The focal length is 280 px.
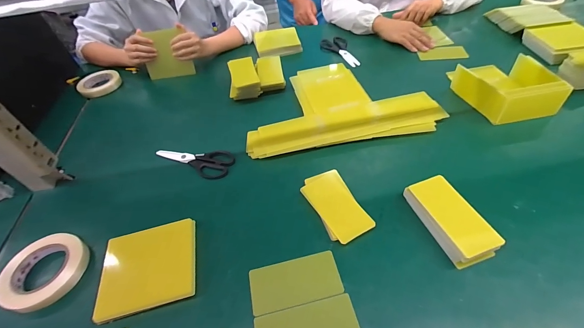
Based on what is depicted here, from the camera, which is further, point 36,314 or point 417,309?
point 36,314

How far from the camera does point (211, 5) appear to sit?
38.99 inches

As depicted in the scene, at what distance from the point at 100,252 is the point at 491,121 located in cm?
81.8

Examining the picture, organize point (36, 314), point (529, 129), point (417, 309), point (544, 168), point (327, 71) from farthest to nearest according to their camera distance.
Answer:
point (327, 71) → point (529, 129) → point (544, 168) → point (36, 314) → point (417, 309)

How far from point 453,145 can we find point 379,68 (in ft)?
1.108

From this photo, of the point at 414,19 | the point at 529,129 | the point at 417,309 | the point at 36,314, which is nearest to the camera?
the point at 417,309

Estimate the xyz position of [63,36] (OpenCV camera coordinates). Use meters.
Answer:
(-1.689, -0.943, 2.112)

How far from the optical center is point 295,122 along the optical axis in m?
0.643

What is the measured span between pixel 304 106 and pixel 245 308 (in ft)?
1.497

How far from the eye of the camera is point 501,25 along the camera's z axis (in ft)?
2.865

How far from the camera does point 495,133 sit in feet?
1.923

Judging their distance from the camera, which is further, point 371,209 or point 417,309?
point 371,209

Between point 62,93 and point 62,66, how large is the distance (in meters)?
0.078

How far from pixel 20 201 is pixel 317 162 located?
61.4 centimetres

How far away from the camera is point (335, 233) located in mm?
455

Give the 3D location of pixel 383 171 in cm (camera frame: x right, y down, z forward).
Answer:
(18.6, 1.6, 55.7)

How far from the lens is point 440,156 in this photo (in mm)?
561

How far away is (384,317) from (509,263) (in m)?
0.211

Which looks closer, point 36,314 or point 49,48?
point 36,314

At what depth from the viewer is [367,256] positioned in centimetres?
43.9

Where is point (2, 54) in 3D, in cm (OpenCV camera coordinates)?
(-59.0, -22.5, 58.5)

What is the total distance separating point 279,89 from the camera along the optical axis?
770mm

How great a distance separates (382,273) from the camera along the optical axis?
41.9cm
